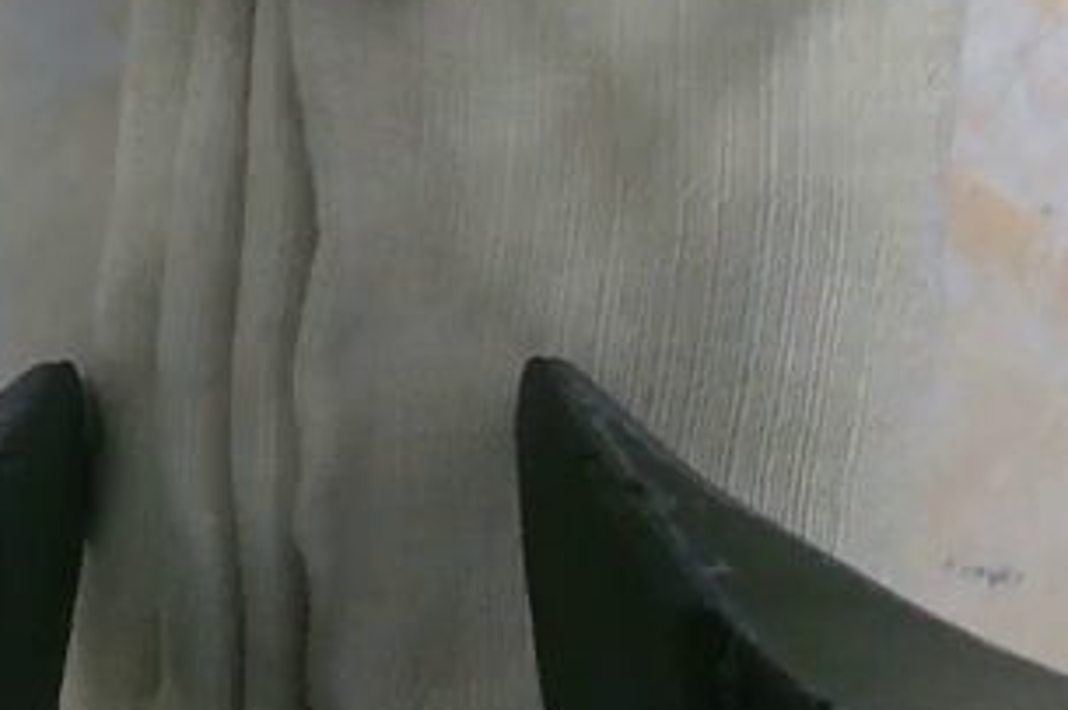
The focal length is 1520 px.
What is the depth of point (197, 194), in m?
0.151
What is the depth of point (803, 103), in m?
0.154
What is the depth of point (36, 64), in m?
0.151
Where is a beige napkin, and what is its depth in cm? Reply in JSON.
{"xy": [572, 148], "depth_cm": 15.4}
